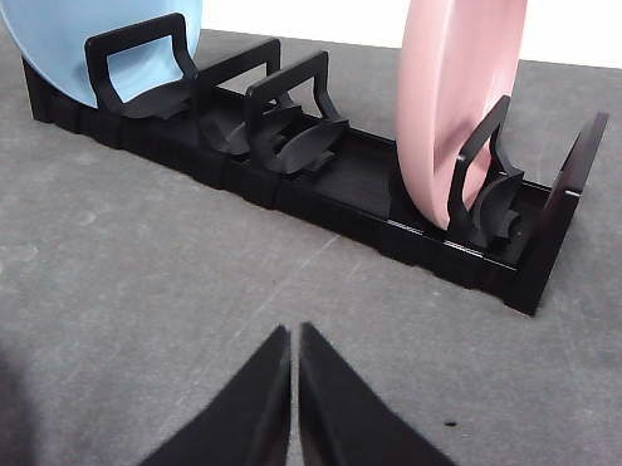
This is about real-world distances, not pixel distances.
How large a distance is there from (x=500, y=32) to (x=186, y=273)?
10.53 inches

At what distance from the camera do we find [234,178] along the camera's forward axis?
385 mm

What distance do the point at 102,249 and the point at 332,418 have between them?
0.276 meters

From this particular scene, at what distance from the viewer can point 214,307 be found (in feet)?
0.988

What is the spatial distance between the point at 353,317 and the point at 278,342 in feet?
0.630

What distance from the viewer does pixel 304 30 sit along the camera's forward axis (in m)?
0.690

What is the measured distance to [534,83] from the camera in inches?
24.58

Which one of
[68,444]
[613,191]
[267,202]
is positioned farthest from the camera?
[613,191]

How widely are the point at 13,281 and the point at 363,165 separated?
0.823 feet

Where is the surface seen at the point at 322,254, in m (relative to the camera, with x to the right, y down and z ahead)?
(0.007, 0.013, 0.347)

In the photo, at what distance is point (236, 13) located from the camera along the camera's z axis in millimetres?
683

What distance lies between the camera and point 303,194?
14.30 inches

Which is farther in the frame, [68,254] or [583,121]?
[583,121]

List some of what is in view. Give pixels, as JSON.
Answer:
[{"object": "black rack", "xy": [382, 191]}]

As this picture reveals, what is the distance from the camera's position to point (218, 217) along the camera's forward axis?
368 millimetres

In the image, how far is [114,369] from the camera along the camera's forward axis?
263 mm

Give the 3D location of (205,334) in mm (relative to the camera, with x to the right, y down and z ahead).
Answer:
(-53, 51, 285)

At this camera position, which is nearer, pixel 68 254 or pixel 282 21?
pixel 68 254
